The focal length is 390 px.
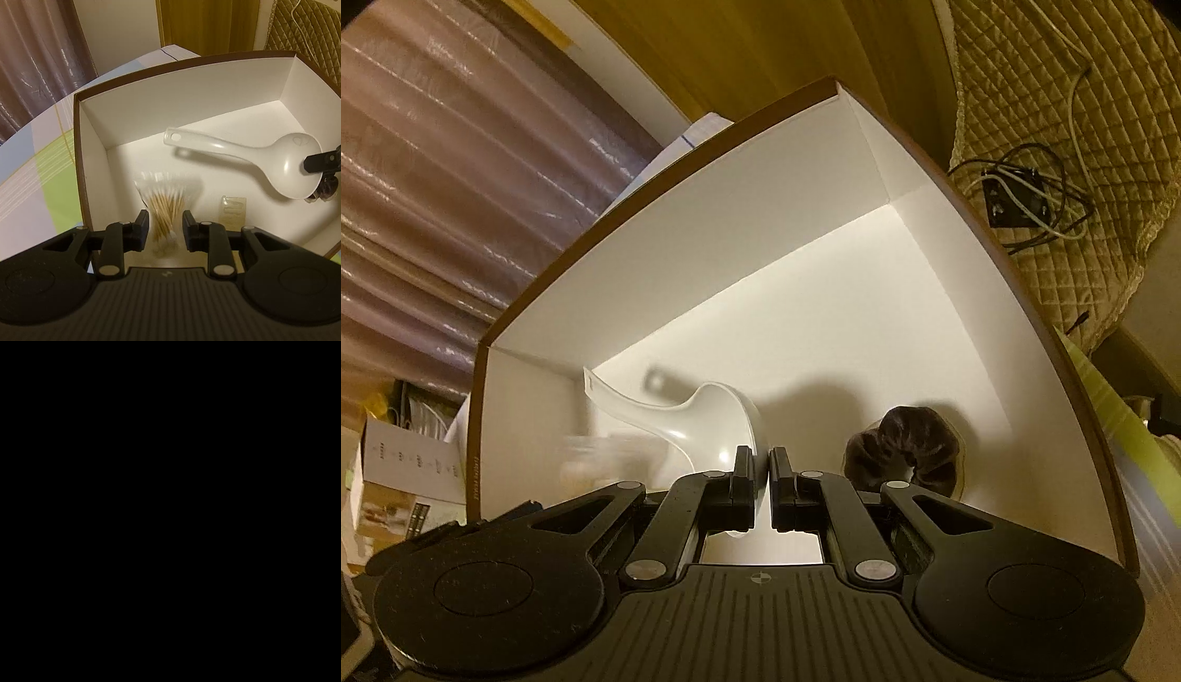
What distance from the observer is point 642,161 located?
1.214 meters

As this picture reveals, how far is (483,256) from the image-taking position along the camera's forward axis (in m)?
1.101

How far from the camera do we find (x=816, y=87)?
0.171 m

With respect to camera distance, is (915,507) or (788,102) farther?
(788,102)

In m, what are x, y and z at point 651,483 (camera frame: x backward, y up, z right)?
(-0.279, -0.091, -0.081)

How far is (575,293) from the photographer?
265 mm

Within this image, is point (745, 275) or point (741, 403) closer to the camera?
point (741, 403)

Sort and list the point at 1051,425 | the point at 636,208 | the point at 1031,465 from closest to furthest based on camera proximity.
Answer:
the point at 1051,425 < the point at 1031,465 < the point at 636,208

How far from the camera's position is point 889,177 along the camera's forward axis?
0.211 m

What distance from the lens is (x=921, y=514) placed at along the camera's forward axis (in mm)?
73

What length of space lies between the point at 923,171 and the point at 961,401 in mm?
125

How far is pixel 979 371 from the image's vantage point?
19.5 centimetres

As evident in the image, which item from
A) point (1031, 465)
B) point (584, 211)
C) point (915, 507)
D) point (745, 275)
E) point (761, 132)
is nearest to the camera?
point (915, 507)

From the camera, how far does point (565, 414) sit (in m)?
0.340

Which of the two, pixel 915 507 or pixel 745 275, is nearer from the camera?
pixel 915 507

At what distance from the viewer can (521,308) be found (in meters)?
0.262

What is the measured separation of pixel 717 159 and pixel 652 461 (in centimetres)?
21.6

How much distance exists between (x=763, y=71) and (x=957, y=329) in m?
0.452

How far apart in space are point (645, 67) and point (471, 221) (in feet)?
3.510

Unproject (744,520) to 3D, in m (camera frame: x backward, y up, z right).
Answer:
(-0.093, -0.039, -0.004)

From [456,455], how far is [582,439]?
1.234 feet

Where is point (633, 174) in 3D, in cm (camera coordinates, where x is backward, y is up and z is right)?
(-123.6, 67.8, -44.9)
